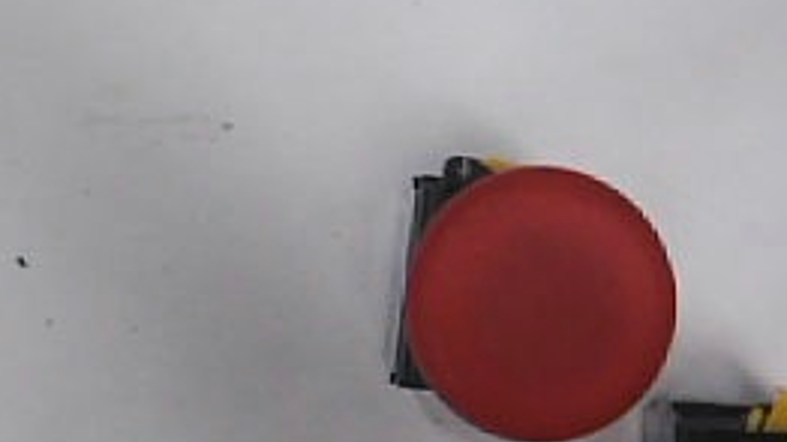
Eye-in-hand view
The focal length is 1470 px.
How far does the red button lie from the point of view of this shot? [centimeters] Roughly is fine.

about 20 centimeters

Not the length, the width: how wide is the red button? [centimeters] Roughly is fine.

about 4 centimeters

